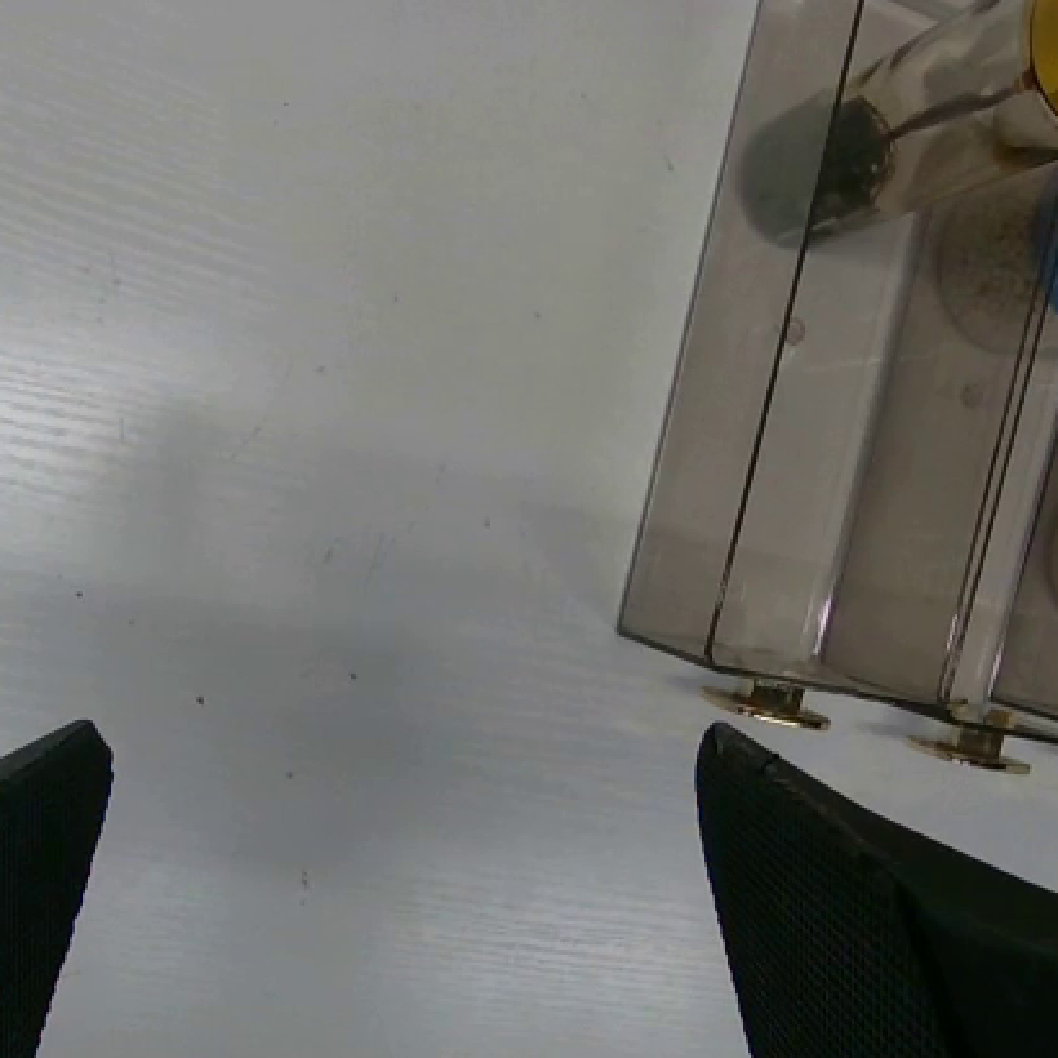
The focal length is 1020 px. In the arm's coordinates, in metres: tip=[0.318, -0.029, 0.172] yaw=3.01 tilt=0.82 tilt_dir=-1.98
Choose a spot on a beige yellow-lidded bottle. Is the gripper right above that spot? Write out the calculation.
Beige yellow-lidded bottle: at (1018, 83)
Where the gripper would land: (264, 625)
Offset right in the image ≈ 0.157 m
Offset up in the image ≈ 0.131 m
Image right, in the arm's axes = (cos(yaw), sin(yaw)) = (cos(3.01), sin(3.01)) = (-0.991, 0.131)
Image up, in the arm's axes = (-sin(yaw), cos(yaw)) = (-0.131, -0.991)
Move = offset right · image right + offset up · image up = 0.157 · (-0.991, 0.131) + 0.131 · (-0.131, -0.991) = (-0.173, -0.109) m
Target = tip + move = (0.318, -0.029) + (-0.173, -0.109) = (0.145, -0.138) m
Length of the move = √((-0.173)² + (-0.109)²) = 0.204 m
Lined up (within 0.02 m)? 0.204 ≥ 0.02, so no
